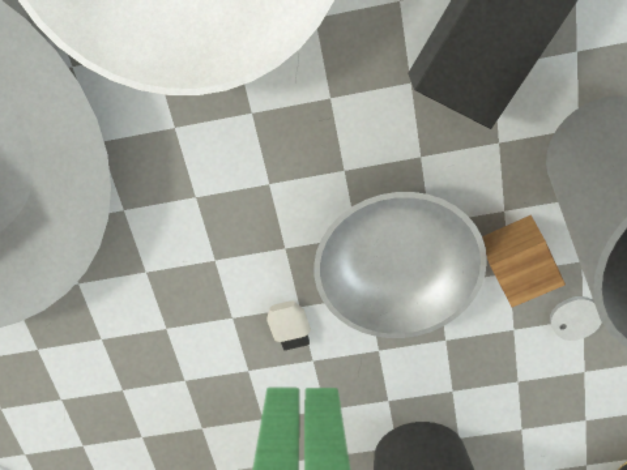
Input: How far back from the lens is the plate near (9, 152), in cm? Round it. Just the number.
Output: 36
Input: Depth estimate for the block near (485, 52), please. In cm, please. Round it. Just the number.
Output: 32
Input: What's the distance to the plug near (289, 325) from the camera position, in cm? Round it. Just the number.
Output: 41
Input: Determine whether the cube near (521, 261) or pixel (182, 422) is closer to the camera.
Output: cube near (521, 261)
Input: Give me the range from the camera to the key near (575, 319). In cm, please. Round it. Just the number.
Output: 41
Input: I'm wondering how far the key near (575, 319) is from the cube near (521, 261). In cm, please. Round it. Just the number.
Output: 7
